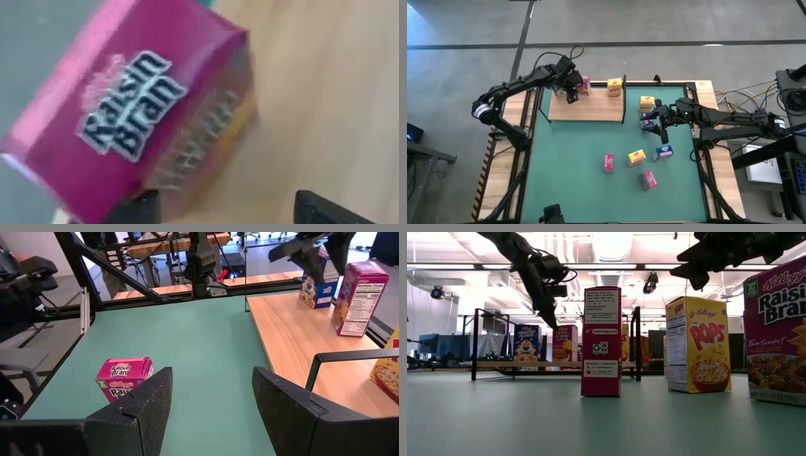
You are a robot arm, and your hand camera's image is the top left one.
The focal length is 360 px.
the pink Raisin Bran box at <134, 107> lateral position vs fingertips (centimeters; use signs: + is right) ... -3
